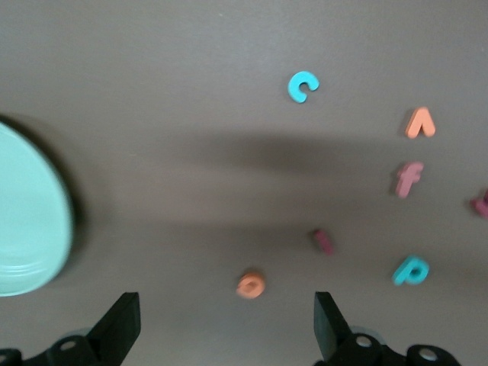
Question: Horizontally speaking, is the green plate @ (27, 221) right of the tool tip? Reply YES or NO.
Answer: NO.

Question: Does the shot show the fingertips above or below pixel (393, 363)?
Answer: Above.

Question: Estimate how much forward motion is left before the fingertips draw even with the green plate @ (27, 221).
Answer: 142 millimetres.

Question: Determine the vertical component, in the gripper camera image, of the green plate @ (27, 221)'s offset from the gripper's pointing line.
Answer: 13 millimetres up.

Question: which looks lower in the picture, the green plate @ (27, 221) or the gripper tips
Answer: The gripper tips.

